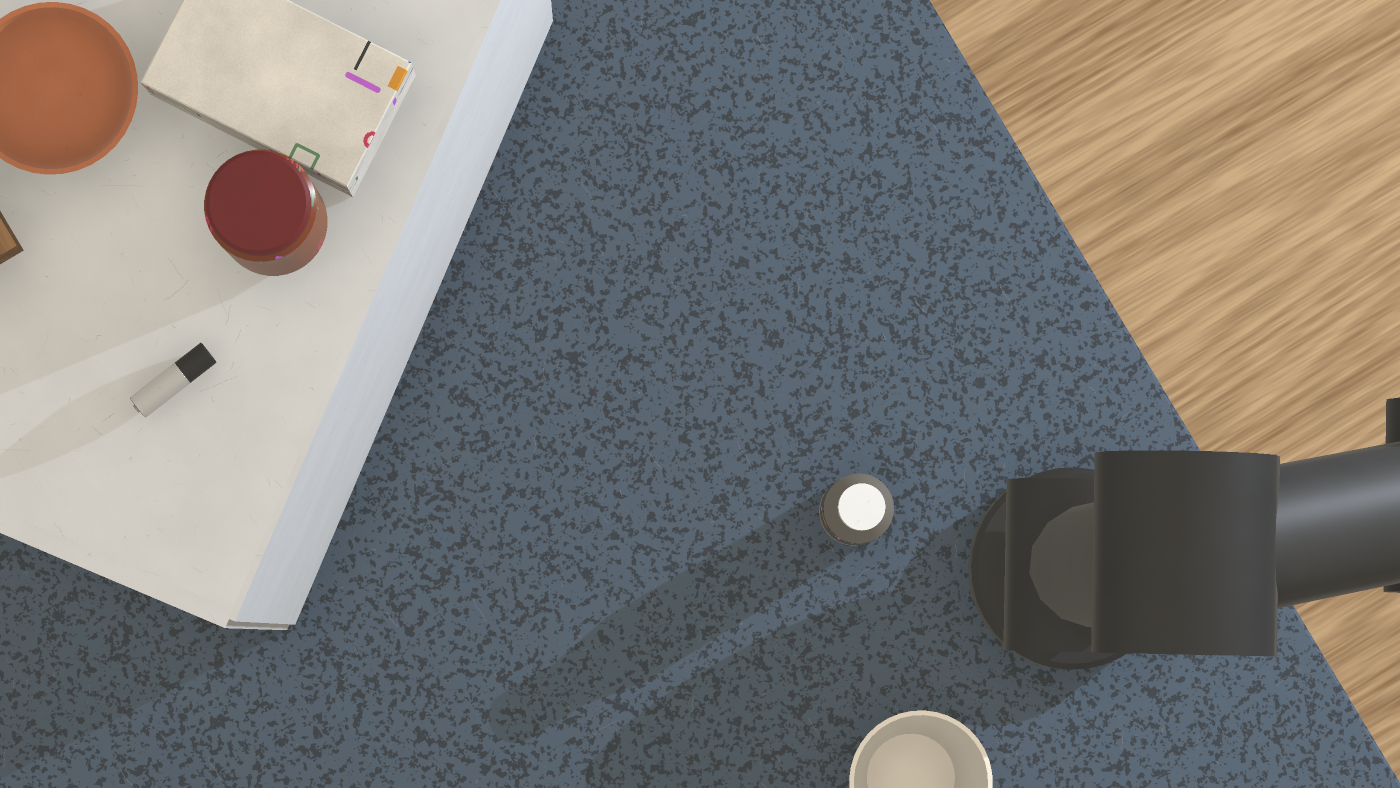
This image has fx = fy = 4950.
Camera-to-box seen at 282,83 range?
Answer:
2.69 m.
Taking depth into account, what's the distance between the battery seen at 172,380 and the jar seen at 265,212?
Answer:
0.15 m.
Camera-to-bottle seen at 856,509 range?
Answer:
3.17 m.
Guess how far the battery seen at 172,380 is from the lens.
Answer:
2.73 m.
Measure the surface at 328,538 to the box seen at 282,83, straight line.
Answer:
0.61 m.
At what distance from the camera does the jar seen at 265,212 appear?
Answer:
2.62 m.
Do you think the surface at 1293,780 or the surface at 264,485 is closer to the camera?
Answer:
The surface at 264,485.
